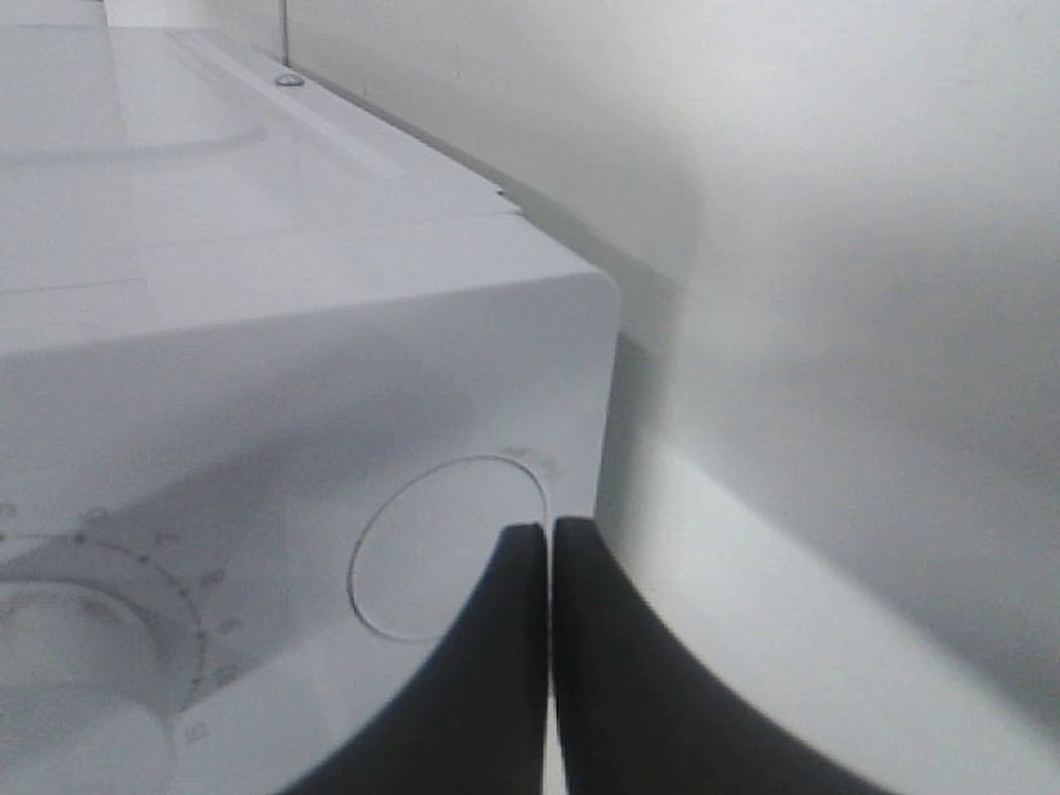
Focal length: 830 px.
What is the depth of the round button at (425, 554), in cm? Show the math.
Actual span ≈ 3.4 cm
Opposite edges: (365, 623), (507, 461)
Span in pixels = √((507 - 365)² + (623 - 461)²) = 215 px
Depth = focal length · actual span / span in pixels = 830 · 3.4 / 215 = 13.1 cm
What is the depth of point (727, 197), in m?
0.13
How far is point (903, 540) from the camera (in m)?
0.11
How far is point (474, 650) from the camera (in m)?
0.08
